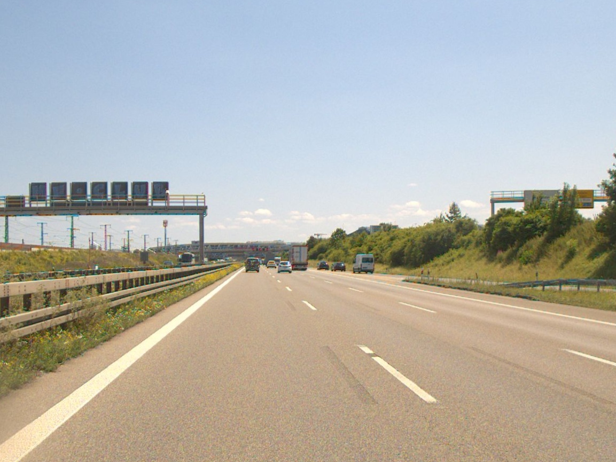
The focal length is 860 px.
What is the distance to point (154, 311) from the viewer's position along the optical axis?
23.4 meters

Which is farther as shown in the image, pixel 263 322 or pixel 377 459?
pixel 263 322

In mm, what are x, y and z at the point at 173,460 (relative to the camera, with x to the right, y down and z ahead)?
(-1032, 1673, 6528)

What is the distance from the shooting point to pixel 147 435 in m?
7.42

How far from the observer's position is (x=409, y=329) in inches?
774

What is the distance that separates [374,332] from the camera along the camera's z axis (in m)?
18.7

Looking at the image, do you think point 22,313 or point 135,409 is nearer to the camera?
point 135,409

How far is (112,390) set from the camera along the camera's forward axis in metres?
9.93

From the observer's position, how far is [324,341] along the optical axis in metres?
16.5

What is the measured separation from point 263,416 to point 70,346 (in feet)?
17.5

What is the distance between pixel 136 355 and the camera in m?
13.7

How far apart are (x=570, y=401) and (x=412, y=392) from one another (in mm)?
1762

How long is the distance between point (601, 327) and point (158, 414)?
15.6 meters

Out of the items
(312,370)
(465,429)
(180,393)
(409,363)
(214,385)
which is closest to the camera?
(465,429)

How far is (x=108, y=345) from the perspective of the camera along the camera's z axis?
15.2 m

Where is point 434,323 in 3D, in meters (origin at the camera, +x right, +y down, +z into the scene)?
(3.12, 2.20, 21.44)

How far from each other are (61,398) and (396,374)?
15.1 feet

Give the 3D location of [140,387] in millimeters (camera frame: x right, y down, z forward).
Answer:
(-1996, 1780, 10181)

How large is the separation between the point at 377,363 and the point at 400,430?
5003 mm

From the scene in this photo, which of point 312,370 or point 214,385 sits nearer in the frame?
point 214,385

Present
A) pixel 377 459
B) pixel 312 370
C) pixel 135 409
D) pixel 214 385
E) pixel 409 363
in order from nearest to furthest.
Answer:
1. pixel 377 459
2. pixel 135 409
3. pixel 214 385
4. pixel 312 370
5. pixel 409 363

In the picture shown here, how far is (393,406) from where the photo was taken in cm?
913

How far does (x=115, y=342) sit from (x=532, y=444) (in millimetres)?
10100
